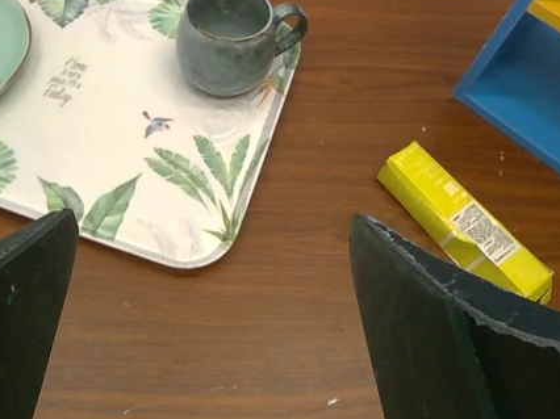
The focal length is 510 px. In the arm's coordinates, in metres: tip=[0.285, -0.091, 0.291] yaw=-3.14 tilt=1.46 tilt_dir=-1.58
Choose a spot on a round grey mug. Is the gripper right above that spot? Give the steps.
Round grey mug: at (229, 45)
Where the gripper would land: (195, 392)
Gap right in the picture: about 0.016 m
Gap up in the picture: about 0.261 m
Picture right, in the arm's axes = (cos(yaw), sin(yaw)) = (cos(-3.14), sin(-3.14)) = (-1.000, -0.002)
Picture up, in the arm's axes = (-sin(yaw), cos(yaw)) = (0.002, -1.000)
Move = gap right * picture right + gap up * picture up = 0.016 * (-1.000, -0.002) + 0.261 * (0.002, -1.000) = (-0.015, -0.261) m
New position = tip + move = (0.285, -0.091) + (-0.015, -0.261) = (0.270, -0.352) m
Length of the move = sqrt((-0.015)^2 + (-0.261)^2) = 0.261 m
Lined up (within 0.02 m)? 0.261 >= 0.02, so no
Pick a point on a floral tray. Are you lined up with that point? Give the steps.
Floral tray: at (97, 133)
Where the gripper would land: (195, 392)
Gap right in the picture: about -0.102 m
Gap up in the picture: about 0.219 m
Picture right, in the arm's axes = (cos(yaw), sin(yaw)) = (cos(-3.14), sin(-3.14)) = (-1.000, -0.002)
Picture up, in the arm's axes = (-sin(yaw), cos(yaw)) = (0.002, -1.000)
Move = gap right * picture right + gap up * picture up = -0.102 * (-1.000, -0.002) + 0.219 * (0.002, -1.000) = (0.102, -0.219) m
New position = tip + move = (0.285, -0.091) + (0.102, -0.219) = (0.387, -0.310) m
Length of the move = sqrt(0.102^2 + (-0.219)^2) = 0.242 m
Lined up (within 0.02 m)? 0.242 >= 0.02, so no
